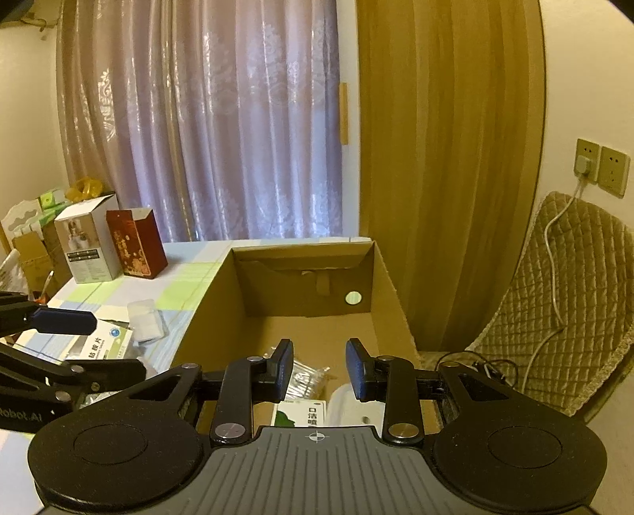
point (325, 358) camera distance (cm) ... 40.8
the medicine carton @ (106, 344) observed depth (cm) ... 36.1
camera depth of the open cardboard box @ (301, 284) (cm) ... 45.0
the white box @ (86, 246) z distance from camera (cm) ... 54.2
